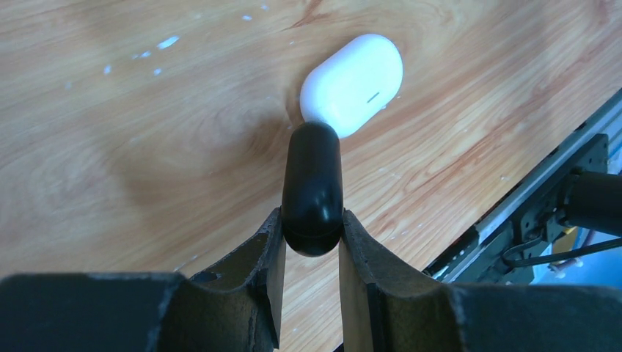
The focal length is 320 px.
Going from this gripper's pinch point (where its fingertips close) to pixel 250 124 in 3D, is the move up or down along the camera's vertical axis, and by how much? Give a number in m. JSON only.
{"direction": "up", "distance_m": 0.045}

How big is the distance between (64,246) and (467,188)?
26.8 centimetres

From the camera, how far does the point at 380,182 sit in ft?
0.697

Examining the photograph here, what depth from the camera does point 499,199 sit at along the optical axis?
309 millimetres

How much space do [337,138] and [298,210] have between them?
47 mm

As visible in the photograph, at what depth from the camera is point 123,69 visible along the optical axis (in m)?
0.128

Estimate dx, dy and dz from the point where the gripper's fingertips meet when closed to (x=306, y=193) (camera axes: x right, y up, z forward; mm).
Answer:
(-2, 12, -29)

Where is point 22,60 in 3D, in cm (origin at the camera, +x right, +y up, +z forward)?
(-10.5, 4.3, 11.2)

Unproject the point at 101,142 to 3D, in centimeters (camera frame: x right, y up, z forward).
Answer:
(-8.8, 1.5, 12.9)

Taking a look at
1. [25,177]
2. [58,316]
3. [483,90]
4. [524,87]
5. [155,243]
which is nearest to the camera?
[58,316]

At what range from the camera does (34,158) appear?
0.389 feet

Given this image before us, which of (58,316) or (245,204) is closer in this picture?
(58,316)

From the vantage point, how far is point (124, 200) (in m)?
0.137

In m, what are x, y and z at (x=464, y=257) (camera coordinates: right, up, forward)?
(0.133, -0.070, 0.283)

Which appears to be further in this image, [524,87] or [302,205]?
[524,87]

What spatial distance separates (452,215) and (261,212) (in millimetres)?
167

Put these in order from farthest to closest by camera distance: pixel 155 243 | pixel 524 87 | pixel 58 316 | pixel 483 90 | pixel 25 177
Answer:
pixel 524 87
pixel 483 90
pixel 155 243
pixel 25 177
pixel 58 316

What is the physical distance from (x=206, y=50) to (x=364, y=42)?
79 mm

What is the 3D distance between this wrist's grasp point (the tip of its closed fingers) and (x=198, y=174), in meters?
0.058

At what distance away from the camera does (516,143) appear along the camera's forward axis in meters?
0.293

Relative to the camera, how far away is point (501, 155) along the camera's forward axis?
28.3cm

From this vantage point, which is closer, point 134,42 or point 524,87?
point 134,42

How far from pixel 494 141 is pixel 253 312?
0.276m

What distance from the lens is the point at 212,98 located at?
0.148m

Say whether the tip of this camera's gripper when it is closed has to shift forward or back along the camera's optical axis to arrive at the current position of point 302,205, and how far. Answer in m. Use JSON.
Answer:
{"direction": "back", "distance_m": 0.031}

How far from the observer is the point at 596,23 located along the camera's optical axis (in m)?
0.334

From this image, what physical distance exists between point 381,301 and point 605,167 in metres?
0.492
